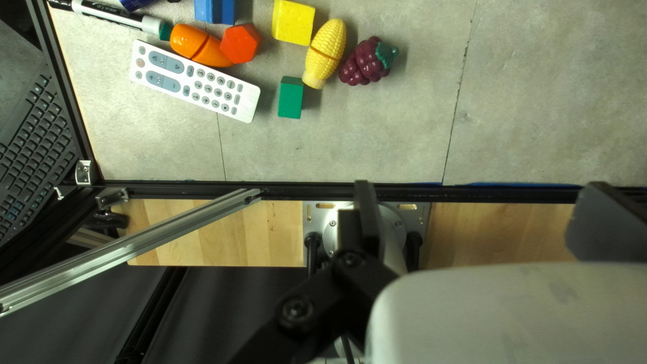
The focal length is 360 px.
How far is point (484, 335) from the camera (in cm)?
6.6
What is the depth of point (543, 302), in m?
0.07
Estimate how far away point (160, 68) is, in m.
0.41
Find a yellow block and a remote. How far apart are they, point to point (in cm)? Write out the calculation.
Yellow block: at (293, 15), depth ≈ 38.2 cm
Remote: at (174, 75), depth ≈ 41.8 cm
Difference in the image plane ≈ 15.1 cm
Depth difference = 41.8 - 38.2 = 3.6 cm
Total distance = sqrt(difference in the image plane^2 + depth difference^2) = sqrt(15.1^2 + 3.6^2) = 15.5 cm
